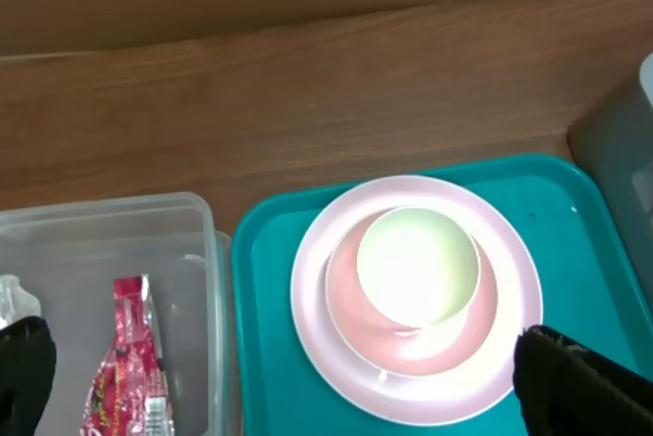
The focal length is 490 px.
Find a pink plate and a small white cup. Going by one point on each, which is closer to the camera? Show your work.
Pink plate: pixel (432, 401), depth: about 34.2 cm
Small white cup: pixel (420, 259), depth: about 30.2 cm
Compare the depths: 30.2 < 34.2
Closer to the camera: small white cup
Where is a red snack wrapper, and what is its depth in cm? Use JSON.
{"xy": [128, 412], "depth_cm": 35.7}
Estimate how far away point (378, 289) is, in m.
0.298
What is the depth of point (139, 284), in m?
0.374
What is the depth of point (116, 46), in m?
0.541
